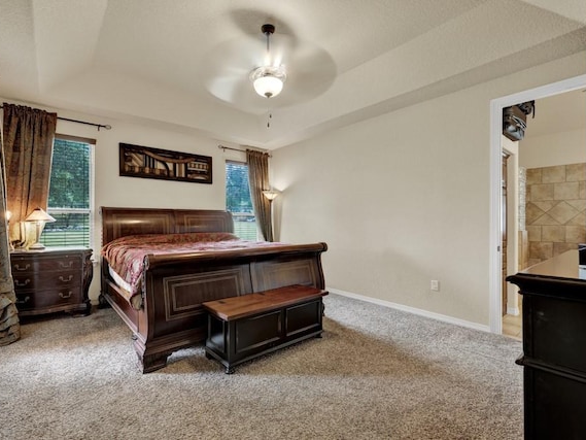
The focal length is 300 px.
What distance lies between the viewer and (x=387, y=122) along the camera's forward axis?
4.00 meters

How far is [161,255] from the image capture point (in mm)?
2189

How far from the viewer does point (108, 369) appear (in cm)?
219

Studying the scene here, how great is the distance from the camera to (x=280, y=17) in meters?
2.76

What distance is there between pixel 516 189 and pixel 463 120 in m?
1.32

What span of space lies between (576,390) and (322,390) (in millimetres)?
1424

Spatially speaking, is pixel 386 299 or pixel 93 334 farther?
pixel 386 299

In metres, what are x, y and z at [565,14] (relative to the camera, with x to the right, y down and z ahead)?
(2.02, -1.52, 2.30)

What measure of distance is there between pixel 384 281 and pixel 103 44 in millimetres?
4359

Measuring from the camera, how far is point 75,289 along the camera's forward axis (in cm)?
336

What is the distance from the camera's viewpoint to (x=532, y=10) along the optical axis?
8.13 ft

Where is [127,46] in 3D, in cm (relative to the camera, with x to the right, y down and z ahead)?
(-184, -191, 321)

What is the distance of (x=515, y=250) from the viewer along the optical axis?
12.5 ft

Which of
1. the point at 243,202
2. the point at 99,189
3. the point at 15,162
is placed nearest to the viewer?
the point at 15,162

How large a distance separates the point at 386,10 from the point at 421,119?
135 cm

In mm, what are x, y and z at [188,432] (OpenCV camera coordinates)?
(-558, 1133, 1564)

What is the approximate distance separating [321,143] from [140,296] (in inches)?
143

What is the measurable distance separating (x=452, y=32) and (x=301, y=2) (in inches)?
58.8

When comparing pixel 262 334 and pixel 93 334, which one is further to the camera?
pixel 93 334

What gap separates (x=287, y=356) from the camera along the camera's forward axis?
8.05ft

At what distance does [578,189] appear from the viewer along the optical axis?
4.83m

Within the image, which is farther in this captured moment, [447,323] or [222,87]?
[222,87]

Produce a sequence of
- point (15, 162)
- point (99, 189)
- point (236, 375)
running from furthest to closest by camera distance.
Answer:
point (99, 189), point (15, 162), point (236, 375)
